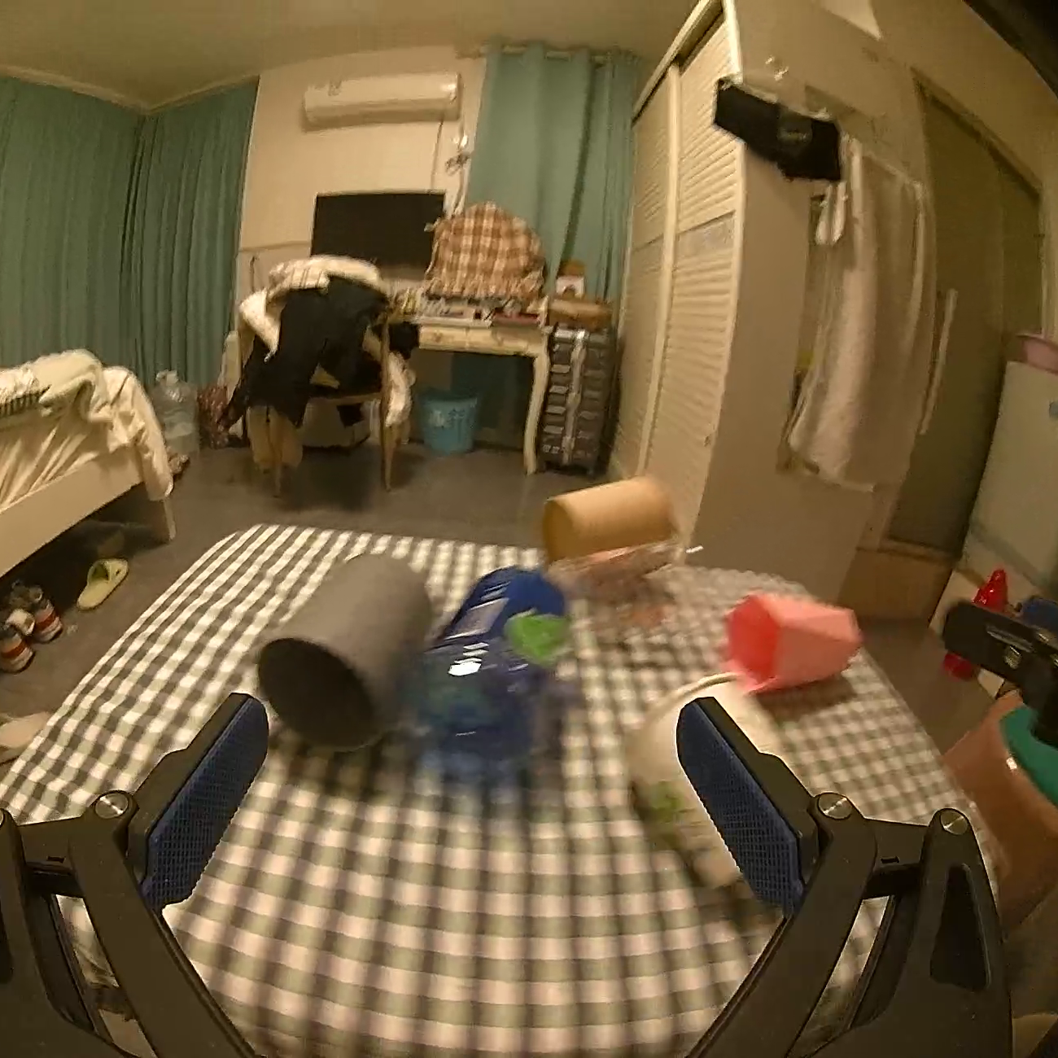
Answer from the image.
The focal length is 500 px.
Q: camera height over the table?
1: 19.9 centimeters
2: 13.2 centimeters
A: 1
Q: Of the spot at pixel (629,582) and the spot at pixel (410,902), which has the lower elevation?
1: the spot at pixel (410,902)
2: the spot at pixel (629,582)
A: 1
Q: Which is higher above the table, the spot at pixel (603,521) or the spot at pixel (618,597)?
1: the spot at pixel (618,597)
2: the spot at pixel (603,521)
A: 2
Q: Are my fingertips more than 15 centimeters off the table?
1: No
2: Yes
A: 1
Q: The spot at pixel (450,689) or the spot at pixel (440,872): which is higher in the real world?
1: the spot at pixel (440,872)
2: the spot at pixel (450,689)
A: 2
